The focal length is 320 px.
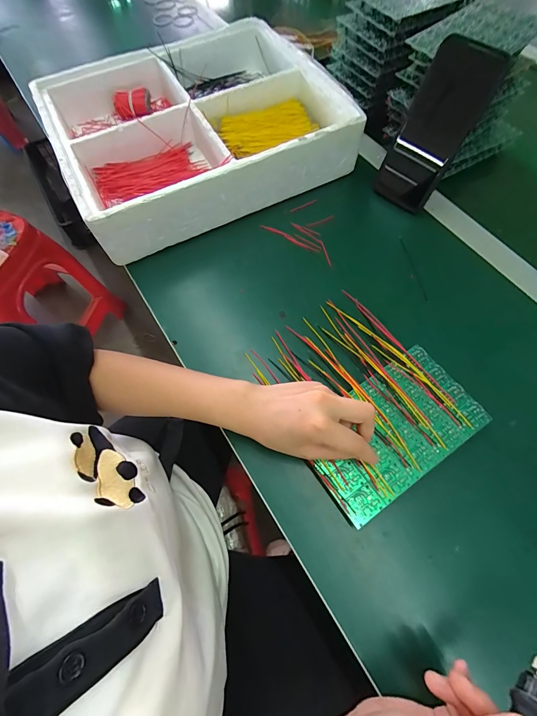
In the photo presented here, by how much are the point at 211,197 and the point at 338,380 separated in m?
0.272

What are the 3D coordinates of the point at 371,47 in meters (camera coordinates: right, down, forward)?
(0.146, -0.440, 0.457)

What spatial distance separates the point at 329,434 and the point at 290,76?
1.707ft

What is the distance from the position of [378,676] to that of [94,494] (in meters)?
0.265

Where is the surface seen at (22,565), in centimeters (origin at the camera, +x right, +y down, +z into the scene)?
(-12.2, 10.3, 16.0)

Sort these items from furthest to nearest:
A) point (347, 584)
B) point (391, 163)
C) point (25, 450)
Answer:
point (391, 163) → point (347, 584) → point (25, 450)

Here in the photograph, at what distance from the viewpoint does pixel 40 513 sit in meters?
0.173

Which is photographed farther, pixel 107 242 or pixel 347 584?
pixel 107 242

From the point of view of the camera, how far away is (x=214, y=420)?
315 millimetres

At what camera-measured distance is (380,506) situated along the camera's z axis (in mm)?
294

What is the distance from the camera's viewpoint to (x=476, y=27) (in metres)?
0.398

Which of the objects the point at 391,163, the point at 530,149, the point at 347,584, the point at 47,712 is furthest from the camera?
the point at 530,149

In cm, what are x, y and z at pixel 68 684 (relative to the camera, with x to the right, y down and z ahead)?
(-9.2, 15.1, 14.9)

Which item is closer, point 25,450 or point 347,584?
point 25,450

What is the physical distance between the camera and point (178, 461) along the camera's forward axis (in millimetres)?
463

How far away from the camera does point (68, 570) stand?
173 millimetres

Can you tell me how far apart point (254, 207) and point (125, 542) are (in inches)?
16.48

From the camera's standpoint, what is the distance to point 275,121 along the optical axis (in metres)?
0.466

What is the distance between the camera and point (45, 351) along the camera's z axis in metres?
0.289

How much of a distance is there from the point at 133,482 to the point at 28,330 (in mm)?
174

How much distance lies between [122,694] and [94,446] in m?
0.141

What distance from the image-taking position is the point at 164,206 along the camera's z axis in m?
0.381

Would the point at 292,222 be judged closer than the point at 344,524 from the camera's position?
No
